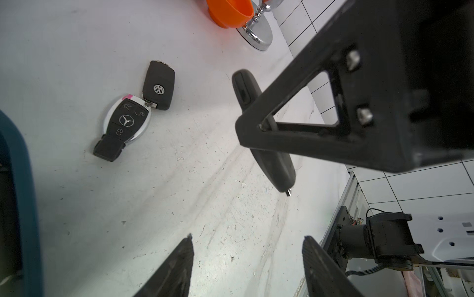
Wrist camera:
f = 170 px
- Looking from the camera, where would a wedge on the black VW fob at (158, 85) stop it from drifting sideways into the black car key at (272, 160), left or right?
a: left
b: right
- b
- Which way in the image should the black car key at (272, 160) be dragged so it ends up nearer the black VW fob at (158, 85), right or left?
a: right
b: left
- b
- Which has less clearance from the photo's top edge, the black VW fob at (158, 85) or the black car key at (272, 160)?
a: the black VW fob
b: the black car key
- a
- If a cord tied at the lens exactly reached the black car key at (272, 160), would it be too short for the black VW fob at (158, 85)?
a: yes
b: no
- a
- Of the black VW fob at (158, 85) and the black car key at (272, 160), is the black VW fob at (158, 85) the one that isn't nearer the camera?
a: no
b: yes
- b
